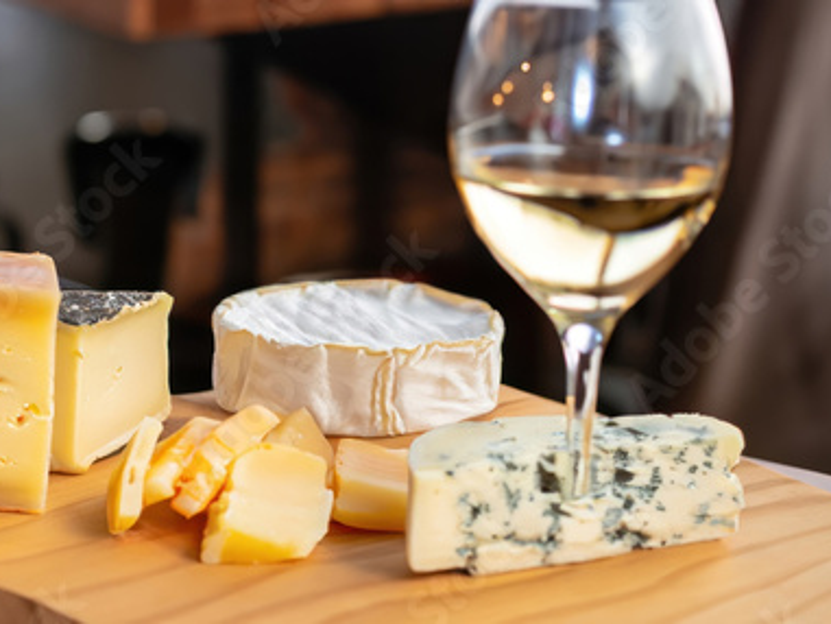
distance from the blue cheese wedge seen at (528, 476) to the brie wheel seen at (358, 354)? Answer: The distance from the blue cheese wedge seen at (528, 476) to the brie wheel seen at (358, 354) is 14.8 cm.
What is the range offset of the brie wheel seen at (358, 354) behind the blue cheese wedge seen at (528, 476)? Answer: Measured from the camera, the brie wheel seen at (358, 354) sits behind the blue cheese wedge seen at (528, 476) by 12.8 cm.
Straight-line distance, the spot at pixel (609, 439) to the spot at pixel (803, 297)? Answer: The actual distance between the spot at pixel (609, 439) and the spot at pixel (803, 297) is close to 57.3 cm.
Please tell me the depth of the spot at pixel (585, 522) as seen from the camera. Answer: As far as I can tell, the spot at pixel (585, 522) is 78.5 cm from the camera.
How much further from the lens than the spot at pixel (295, 529) is the spot at pixel (803, 297)? Answer: The range offset of the spot at pixel (803, 297) beyond the spot at pixel (295, 529) is 55.3 cm.
